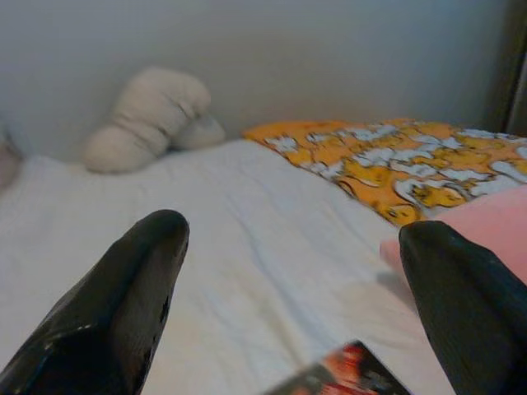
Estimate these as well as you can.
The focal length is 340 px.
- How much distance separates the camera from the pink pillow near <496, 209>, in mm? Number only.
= 377
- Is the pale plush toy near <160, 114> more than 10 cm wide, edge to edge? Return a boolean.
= True
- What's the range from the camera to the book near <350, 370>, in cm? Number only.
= 31
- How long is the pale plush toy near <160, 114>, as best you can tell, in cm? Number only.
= 37
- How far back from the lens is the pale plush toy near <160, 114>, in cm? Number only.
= 96
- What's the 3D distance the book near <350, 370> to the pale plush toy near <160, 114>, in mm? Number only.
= 858
